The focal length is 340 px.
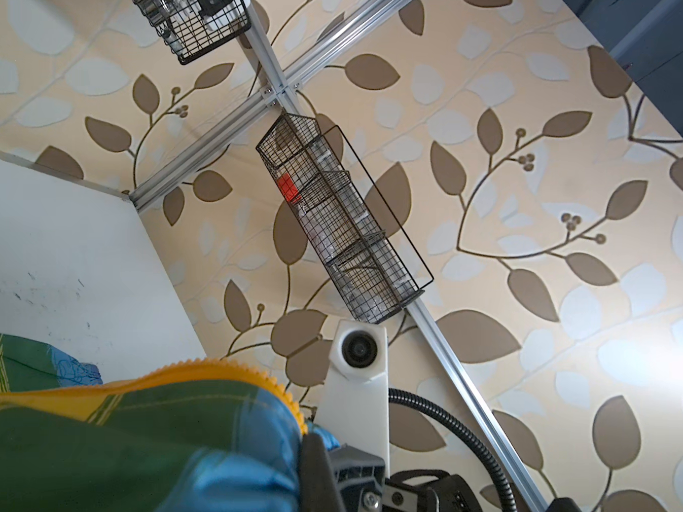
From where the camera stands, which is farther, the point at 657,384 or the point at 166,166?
the point at 166,166

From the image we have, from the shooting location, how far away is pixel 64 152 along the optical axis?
0.537 m

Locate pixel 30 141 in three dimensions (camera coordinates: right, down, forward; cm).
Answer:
(-49.5, -17.0, 48.3)

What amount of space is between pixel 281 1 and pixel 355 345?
0.594 meters

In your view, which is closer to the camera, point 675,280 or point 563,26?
point 675,280

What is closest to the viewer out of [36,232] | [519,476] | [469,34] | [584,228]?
[36,232]

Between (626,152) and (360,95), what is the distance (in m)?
0.490

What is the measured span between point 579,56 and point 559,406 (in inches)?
23.60

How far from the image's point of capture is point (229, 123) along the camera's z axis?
732mm

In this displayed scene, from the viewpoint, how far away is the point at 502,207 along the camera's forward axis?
687 mm

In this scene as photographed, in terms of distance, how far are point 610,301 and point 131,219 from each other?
0.915m

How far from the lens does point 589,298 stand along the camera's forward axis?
0.659m

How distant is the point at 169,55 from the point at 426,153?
498 millimetres

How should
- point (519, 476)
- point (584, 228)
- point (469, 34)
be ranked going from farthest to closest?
1. point (469, 34)
2. point (584, 228)
3. point (519, 476)

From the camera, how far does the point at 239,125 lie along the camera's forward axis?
0.737m

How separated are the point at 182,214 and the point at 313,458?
31.22 inches

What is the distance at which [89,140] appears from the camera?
21.73 inches

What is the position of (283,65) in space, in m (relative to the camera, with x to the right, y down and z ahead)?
(-0.125, -0.373, 0.708)

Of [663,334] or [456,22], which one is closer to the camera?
[663,334]

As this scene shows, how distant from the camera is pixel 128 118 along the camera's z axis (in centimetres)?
56.8

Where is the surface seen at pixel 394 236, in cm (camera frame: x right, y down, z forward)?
(10.0, -3.4, 69.7)

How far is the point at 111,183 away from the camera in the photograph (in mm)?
669

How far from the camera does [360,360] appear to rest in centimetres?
22.6
